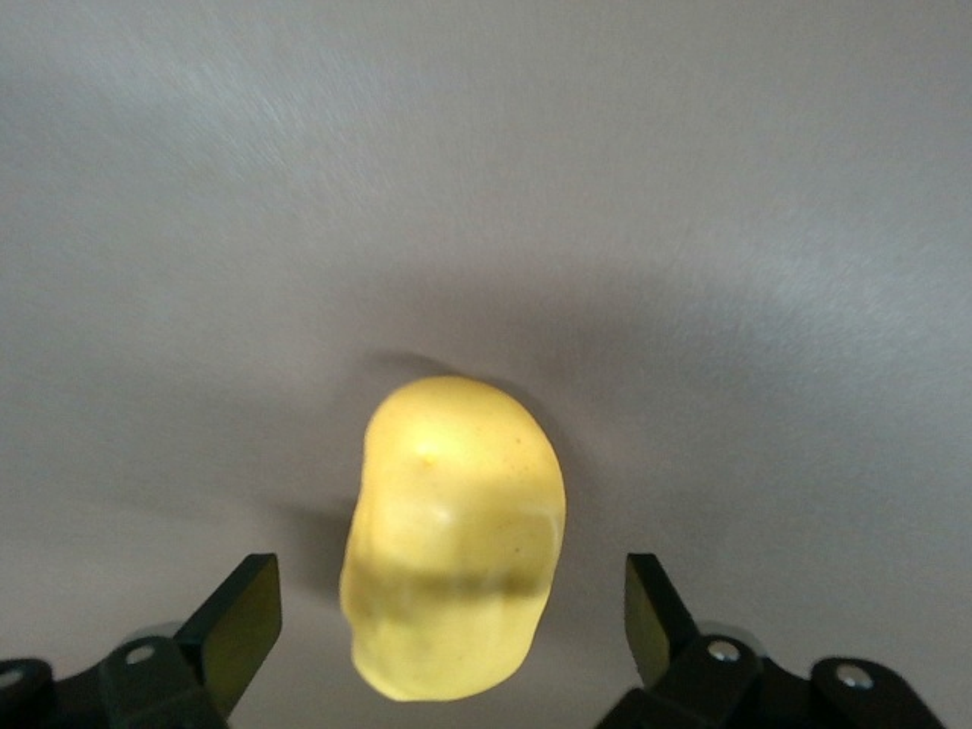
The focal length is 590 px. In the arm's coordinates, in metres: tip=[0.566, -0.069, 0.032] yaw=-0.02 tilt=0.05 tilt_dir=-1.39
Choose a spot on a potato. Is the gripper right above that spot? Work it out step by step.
Potato: pixel (451, 541)
Where the gripper would land: (453, 593)
Error right in the picture: about 0.001 m
Error up in the picture: about 0.026 m
Picture right, in the arm's axes = (cos(yaw), sin(yaw)) = (cos(-0.02), sin(-0.02)) = (1.000, -0.020)
Picture up, in the arm's axes = (-sin(yaw), cos(yaw)) = (0.020, 1.000)
Move = error right * picture right + error up * picture up = 0.001 * (1.000, -0.020) + 0.026 * (0.020, 1.000) = (0.002, 0.026) m
New position = tip + move = (0.566, -0.069) + (0.002, 0.026) = (0.568, -0.043) m
Distance to move = sqrt(0.002^2 + 0.026^2) = 0.026 m
Lined up (within 0.02 m)? 0.026 >= 0.02, so no
